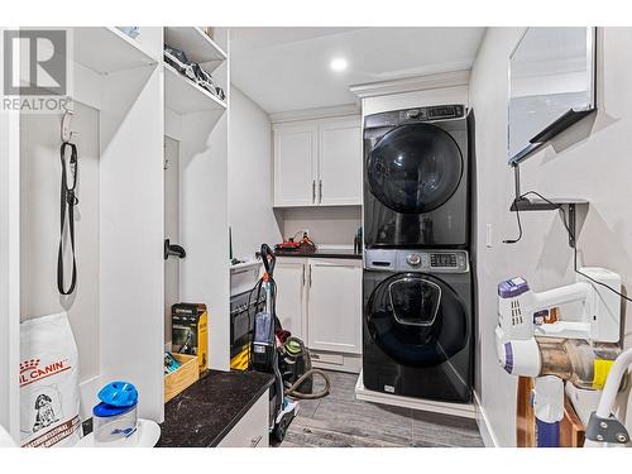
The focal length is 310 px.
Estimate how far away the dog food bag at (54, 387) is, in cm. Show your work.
Edge pixels: (49, 314), (50, 447)
Physical span ≈ 36.6 cm
Apparent span = √((50 - 49)² + (447 - 314)²) = 133 px
Depth = focal length · physical span / apparent span = 310 · 36.6 / 133 = 85.3 cm
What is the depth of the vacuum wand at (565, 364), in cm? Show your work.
Edge pixels: (560, 286), (560, 446)
Physical span ≈ 31.1 cm
Apparent span = 446 - 286 = 160 px
Depth = focal length · physical span / apparent span = 310 · 31.1 / 160 = 60.3 cm
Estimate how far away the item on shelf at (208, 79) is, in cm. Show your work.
Edge pixels: (192, 65), (226, 97)
Physical span ≈ 19.8 cm
Apparent span = √((226 - 192)² + (97 - 65)²) = 47 px
Depth = focal length · physical span / apparent span = 310 · 19.8 / 47 = 130.6 cm
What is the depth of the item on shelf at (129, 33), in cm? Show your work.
Edge pixels: (116, 28), (139, 28)
Physical span ≈ 7.2 cm
Apparent span = 139 - 116 = 23 px
Depth = focal length · physical span / apparent span = 310 · 7.2 / 23 = 97.0 cm
